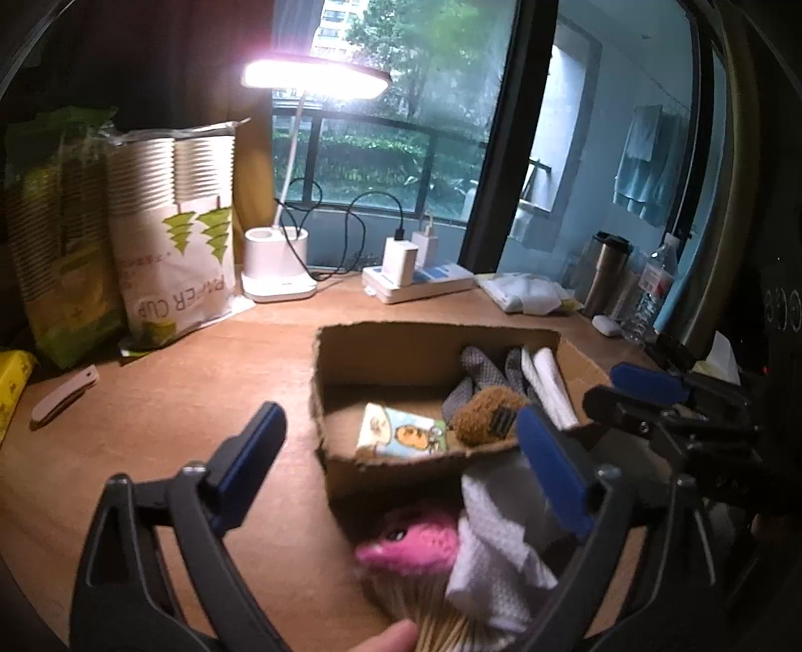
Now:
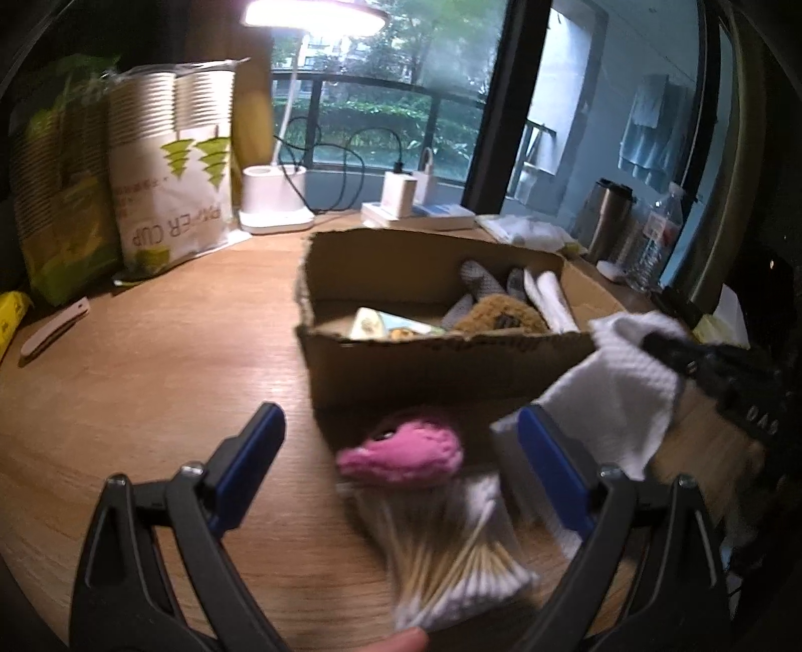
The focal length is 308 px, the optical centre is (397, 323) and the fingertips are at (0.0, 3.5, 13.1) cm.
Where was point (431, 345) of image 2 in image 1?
[436, 460]
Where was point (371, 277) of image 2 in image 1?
[376, 365]
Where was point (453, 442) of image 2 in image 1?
[453, 540]
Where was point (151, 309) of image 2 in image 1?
[160, 386]
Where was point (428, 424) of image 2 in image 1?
[432, 525]
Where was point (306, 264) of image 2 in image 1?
[316, 372]
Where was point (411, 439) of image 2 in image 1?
[418, 543]
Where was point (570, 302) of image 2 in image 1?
[564, 376]
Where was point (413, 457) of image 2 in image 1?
[421, 558]
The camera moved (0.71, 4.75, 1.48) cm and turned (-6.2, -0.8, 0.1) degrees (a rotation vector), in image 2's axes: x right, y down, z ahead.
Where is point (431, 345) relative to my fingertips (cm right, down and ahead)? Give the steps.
Same point in image 1: (436, 460)
Lens distortion: too large to triangulate
Depth by eye: about 14.6 cm
Right of the camera = (x - centre x) * depth / focal length = (431 - 397) * 14.6 / 308 = 1.6 cm
Down from the camera = (y - centre y) * depth / focal length = (345 - 323) * 14.6 / 308 = 1.0 cm
From the fingertips = (right, down, depth) - fingertips = (1.6, 1.0, 14.6) - (0.0, 3.5, 13.1) = (1.6, -2.5, 1.5) cm
Between the fingers? no
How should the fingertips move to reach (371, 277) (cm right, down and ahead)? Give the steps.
Same point in image 1: (376, 365)
Lens distortion: small
Without the rotation = (376, 365) rotated by (6.2, 0.8, -0.1) degrees = (381, 331)
Shift in y = 331 - 277 = 54 px
Pixels from centre = 331 - 323 = 8 px
Depth = (focal length * move down - pixels from centre * move ahead) / shift = (308 * 4.75 - 8 * 1.48) / 54 = (1463 - 11.84) / 54 = 1451.16 / 54 = 26.9 cm
Right of the camera = (x - centre x) * depth / focal length = (371 - 397) * 26.9 / 308 = -2.3 cm
Down from the camera = (y - centre y) * depth / focal length = (277 - 323) * 26.9 / 308 = -4.0 cm
From the fingertips = (right, down, depth) - fingertips = (-2.3, -4.0, 26.9) - (0.0, 3.5, 13.1) = (-2.3, -7.5, 13.8) cm
Between the fingers? no
